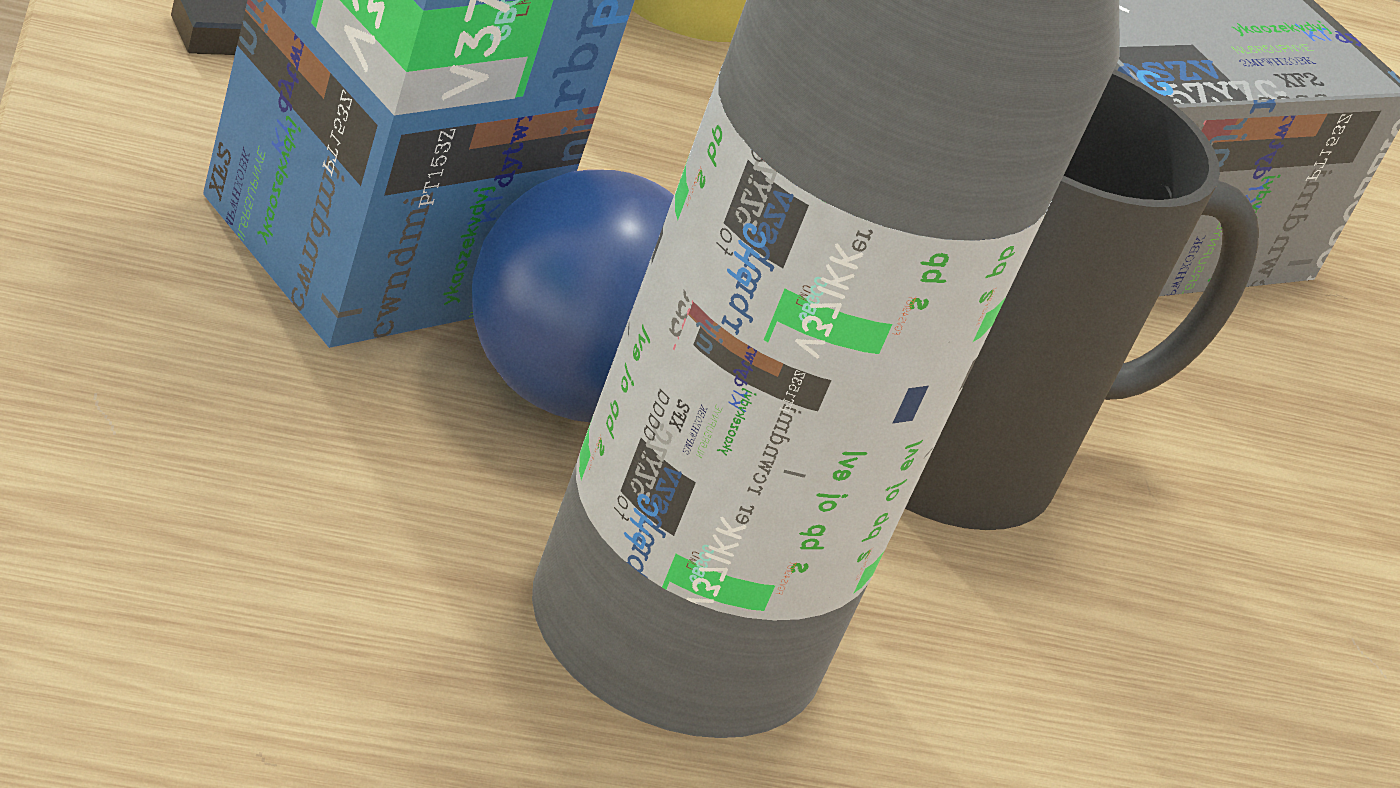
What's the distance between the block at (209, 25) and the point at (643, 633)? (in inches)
10.7 inches
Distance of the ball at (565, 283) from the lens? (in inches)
24.8 inches
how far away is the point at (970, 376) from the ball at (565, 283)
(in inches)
4.4 inches
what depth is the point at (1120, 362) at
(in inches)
26.6 inches
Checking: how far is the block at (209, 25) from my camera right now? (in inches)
29.5 inches
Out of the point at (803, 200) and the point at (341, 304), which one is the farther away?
the point at (341, 304)
